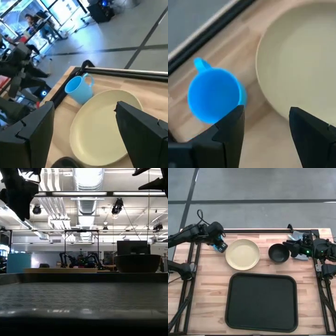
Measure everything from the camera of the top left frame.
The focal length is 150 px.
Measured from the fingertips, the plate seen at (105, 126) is 42.1cm away.
